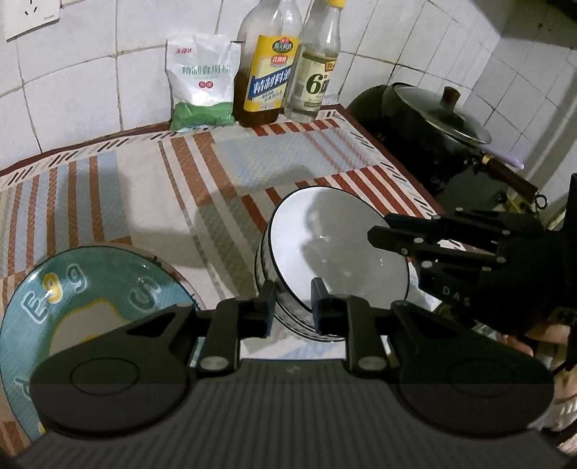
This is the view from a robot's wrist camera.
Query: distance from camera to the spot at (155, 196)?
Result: Around 11.7 inches
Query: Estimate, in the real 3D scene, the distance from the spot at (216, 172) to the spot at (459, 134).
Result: Around 17.3 inches
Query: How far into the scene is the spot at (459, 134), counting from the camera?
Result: Around 16.6 inches
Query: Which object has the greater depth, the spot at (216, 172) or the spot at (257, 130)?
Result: The spot at (257, 130)
